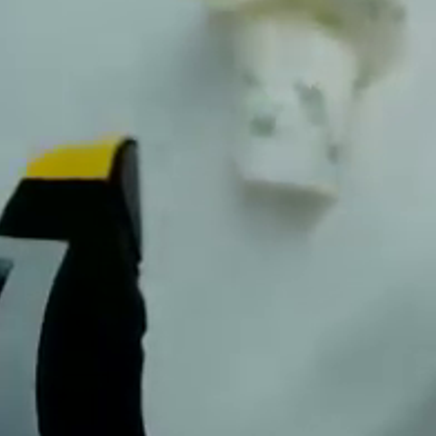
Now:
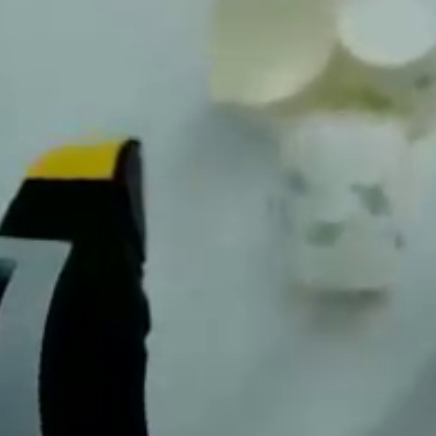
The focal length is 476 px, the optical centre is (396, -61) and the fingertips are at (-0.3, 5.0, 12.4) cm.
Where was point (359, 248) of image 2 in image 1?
[297, 143]
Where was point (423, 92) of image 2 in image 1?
[376, 23]
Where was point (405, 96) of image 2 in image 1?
[357, 22]
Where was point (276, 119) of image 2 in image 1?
[240, 27]
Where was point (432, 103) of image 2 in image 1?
[383, 37]
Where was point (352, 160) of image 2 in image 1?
[296, 60]
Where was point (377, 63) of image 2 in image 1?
out of view
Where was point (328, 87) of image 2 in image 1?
[286, 3]
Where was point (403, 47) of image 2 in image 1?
out of view
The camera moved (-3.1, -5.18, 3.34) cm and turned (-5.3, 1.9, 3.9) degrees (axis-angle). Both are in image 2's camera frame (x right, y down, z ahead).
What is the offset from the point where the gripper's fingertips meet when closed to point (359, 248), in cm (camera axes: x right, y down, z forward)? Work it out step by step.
In image 1: (297, 143)
Lens distortion: too large to triangulate
Depth ≈ 17.3 cm
Right of the camera ≈ -1.6 cm
Down from the camera ≈ 13.2 cm
Offset = (right, down, depth) - fingertips = (-1.6, 13.2, 17.3) - (-0.3, 5.0, 12.4) = (-1.3, 8.2, 4.9) cm
Would the fingertips close on that exact spot? no
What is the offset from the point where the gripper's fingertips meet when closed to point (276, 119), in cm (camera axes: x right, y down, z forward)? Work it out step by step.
In image 1: (240, 27)
Lens distortion: large, but it mostly cancels out here
Corrected for the turn = (240, 27) rotated by (5.3, -1.9, -3.9) degrees = (229, -6)
Shift in y = -6 - 119 = -125 px
Pixels from centre = -6 - (-61) = 55 px
Depth = (focal length × move down - pixels from centre × move ahead) / shift = (476 × (-5.18) - 55 × 3.34) / (-125) = (-2465.68 - 183.7) / (-125) = -2649.38 / (-125) = 21.2 cm
Right of the camera ≈ -5.8 cm
Down from the camera ≈ 8.6 cm
Offset = (right, down, depth) - fingertips = (-5.8, 8.6, 21.2) - (-0.3, 5.0, 12.4) = (-5.5, 3.6, 8.8) cm
Would the fingertips close on that exact spot? no
